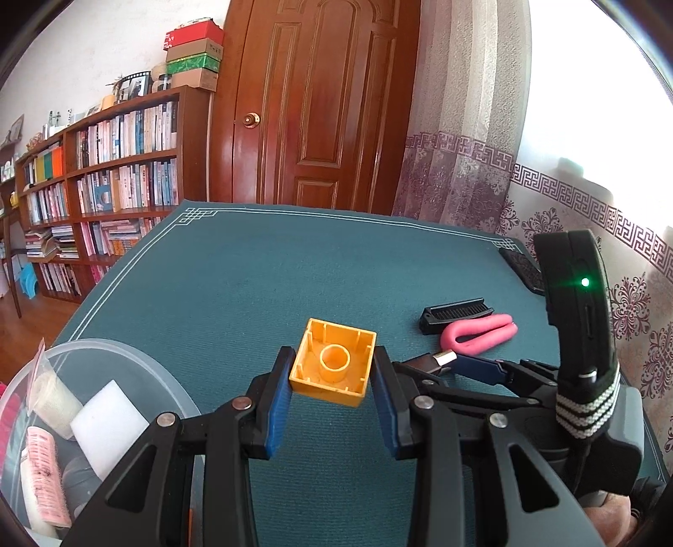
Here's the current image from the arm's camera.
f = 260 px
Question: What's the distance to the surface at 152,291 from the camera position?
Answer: Its depth is about 23.7 cm.

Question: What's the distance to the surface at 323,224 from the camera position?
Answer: Its depth is about 42.9 cm.

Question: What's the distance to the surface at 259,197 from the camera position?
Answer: Its depth is about 107.5 cm.

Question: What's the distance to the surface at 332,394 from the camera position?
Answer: Its depth is about 9.8 cm.

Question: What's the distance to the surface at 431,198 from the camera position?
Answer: Its depth is about 57.4 cm.

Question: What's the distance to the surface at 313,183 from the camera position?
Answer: Its depth is about 105.7 cm.

